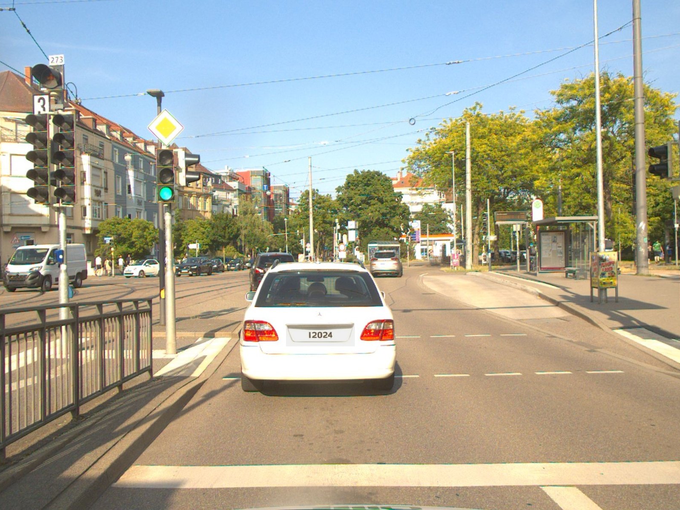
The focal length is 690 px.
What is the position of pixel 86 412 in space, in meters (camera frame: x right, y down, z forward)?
(-2.22, 1.32, 6.00)

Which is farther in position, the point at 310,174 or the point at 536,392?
the point at 310,174

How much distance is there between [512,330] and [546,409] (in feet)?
23.2

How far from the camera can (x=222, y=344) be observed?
12.0m

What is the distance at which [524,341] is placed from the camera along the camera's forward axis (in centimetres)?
1212

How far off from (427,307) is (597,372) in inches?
425

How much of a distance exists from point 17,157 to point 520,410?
63.0 meters

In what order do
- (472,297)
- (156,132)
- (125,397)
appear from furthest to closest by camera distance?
(472,297), (156,132), (125,397)

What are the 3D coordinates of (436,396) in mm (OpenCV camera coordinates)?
(1083, 1510, 7724)

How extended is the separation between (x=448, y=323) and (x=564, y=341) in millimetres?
3566

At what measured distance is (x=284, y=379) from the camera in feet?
22.3

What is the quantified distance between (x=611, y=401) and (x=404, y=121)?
3596cm

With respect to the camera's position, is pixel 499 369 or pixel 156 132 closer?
pixel 499 369

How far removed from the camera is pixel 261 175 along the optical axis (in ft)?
140

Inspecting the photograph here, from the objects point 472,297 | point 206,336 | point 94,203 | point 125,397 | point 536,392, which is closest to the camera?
point 125,397

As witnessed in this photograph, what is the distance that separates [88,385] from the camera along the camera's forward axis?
6242mm

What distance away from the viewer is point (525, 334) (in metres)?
13.3

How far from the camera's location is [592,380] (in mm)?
8568

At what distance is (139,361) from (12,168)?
60.0 m

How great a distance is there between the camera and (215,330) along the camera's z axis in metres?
13.4

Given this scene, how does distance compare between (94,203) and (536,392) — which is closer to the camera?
(536,392)

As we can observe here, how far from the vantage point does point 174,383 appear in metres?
8.08

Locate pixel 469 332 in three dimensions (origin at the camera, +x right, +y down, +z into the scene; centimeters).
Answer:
(256, 147, 1360)
